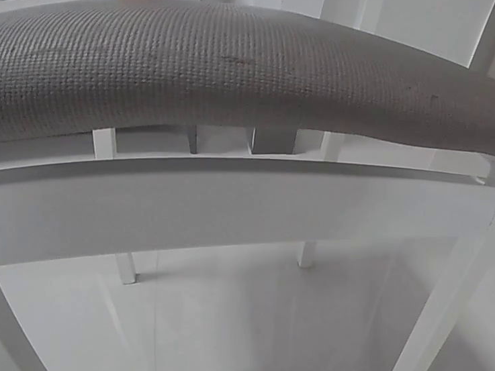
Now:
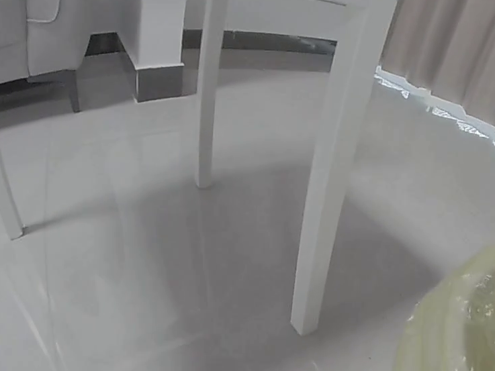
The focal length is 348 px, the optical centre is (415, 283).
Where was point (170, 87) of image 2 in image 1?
[282, 145]
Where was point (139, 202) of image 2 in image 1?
[245, 270]
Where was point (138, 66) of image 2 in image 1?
hidden
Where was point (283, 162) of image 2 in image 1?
[380, 251]
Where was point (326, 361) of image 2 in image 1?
out of view
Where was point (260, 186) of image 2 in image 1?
[356, 272]
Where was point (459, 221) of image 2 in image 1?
out of view
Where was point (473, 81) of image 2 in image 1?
out of view
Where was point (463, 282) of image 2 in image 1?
out of view
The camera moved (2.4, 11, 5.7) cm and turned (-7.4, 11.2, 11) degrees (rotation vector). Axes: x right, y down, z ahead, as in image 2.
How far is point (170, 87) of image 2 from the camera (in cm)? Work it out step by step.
In image 1: (282, 145)
Lens distortion: too large to triangulate
Depth by eye: about 77.0 cm
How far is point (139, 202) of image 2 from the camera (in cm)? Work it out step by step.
In image 1: (245, 270)
Lens distortion: too large to triangulate
Depth by eye: about 47.9 cm
